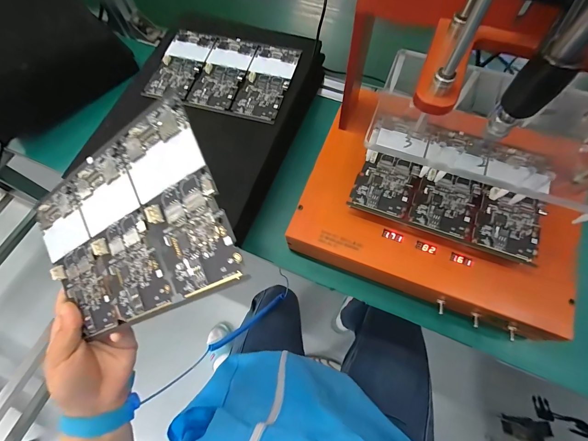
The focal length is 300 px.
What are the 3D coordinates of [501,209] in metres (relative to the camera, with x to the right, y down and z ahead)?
(0.233, -0.013, 0.334)

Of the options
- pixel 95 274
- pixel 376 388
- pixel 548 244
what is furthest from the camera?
pixel 376 388

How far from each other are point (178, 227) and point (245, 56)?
1.172 ft

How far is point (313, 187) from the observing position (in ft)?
1.26

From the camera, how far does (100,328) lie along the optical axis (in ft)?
0.87

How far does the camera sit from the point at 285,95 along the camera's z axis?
0.43 meters

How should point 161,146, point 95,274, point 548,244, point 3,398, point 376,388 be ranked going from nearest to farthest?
1. point 161,146
2. point 95,274
3. point 548,244
4. point 376,388
5. point 3,398

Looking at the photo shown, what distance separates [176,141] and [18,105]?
47.2 cm

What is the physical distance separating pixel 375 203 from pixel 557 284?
208 millimetres

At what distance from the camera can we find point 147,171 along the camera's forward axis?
0.731 ft

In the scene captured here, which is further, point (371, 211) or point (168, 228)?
point (371, 211)

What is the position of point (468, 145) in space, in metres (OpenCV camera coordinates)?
(0.211, -0.091, 0.360)

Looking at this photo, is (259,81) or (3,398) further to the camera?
(3,398)

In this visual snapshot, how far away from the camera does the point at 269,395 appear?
38.3 centimetres

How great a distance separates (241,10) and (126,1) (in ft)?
1.49

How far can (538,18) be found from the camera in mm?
213

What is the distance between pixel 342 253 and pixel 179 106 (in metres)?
0.23

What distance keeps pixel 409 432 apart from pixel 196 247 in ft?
1.50

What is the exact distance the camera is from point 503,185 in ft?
1.11

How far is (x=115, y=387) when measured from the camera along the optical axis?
0.919 ft

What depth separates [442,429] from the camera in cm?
89.2

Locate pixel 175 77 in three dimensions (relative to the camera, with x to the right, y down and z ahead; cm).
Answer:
(-17.9, -21.6, 44.9)
